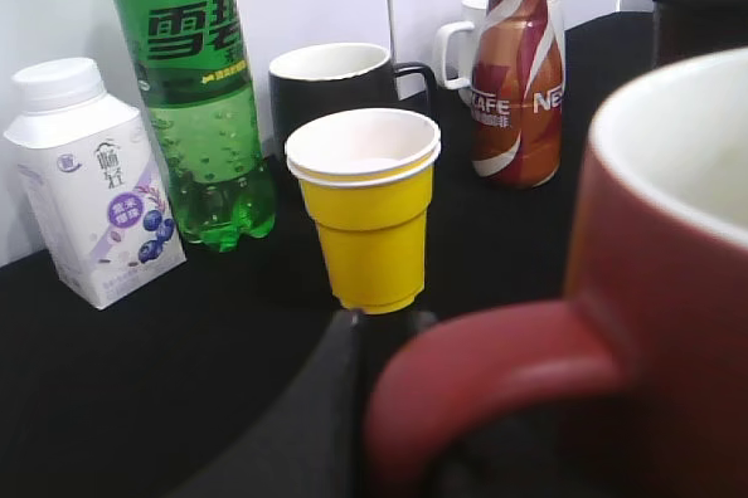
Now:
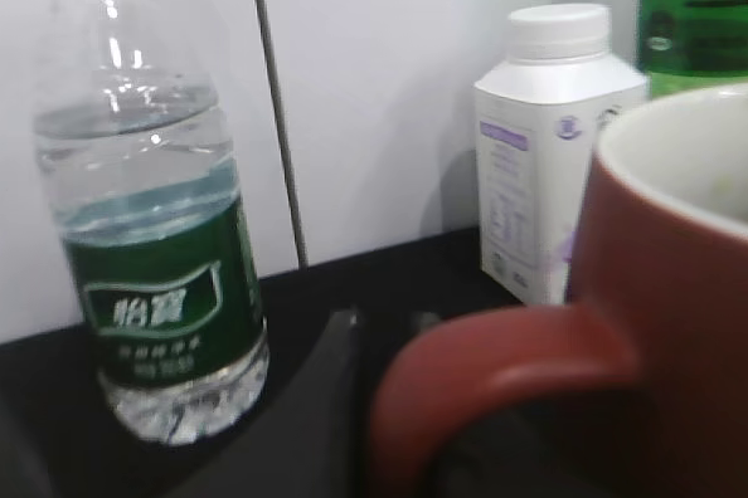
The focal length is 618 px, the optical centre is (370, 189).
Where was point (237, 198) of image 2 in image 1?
out of view
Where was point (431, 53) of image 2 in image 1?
out of view
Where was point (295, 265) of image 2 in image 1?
out of view
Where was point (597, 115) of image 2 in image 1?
[94, 149]
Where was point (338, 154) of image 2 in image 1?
out of view
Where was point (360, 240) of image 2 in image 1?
out of view
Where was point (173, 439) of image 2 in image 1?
out of view
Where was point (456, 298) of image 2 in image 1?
[27, 310]
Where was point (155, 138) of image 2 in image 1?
out of view
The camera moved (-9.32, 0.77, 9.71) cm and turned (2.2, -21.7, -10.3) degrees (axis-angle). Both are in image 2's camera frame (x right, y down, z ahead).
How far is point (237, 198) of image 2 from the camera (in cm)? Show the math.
Same point in image 1: out of view, so can't triangulate
Estimated depth ≈ 20.8 cm
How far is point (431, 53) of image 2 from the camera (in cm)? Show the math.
Same point in image 1: out of view, so can't triangulate
Estimated depth ≈ 29.9 cm
